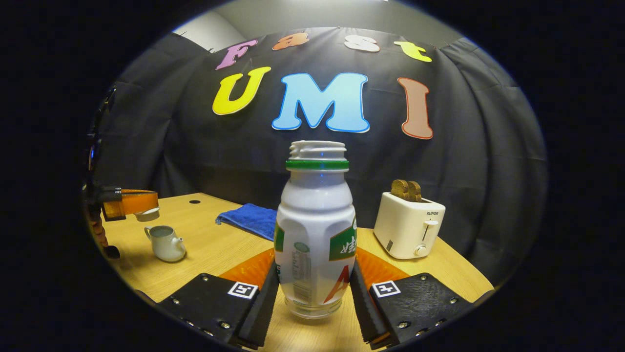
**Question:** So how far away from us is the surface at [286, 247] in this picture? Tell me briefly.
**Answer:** Somewhere near 3.4in.

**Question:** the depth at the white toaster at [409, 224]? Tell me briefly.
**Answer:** I'd say 11.0in.

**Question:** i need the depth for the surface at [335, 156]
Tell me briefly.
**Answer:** Approximately 3.4in.

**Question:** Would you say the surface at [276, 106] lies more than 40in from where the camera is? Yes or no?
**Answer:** No

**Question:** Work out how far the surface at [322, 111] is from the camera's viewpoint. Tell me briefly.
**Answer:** Roughly 19.8in from the viewpoint.

